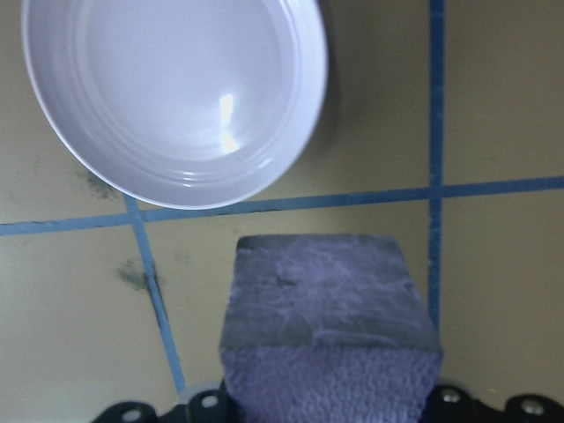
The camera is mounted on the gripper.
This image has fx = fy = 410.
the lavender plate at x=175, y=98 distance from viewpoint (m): 0.294
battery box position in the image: can't see any battery box
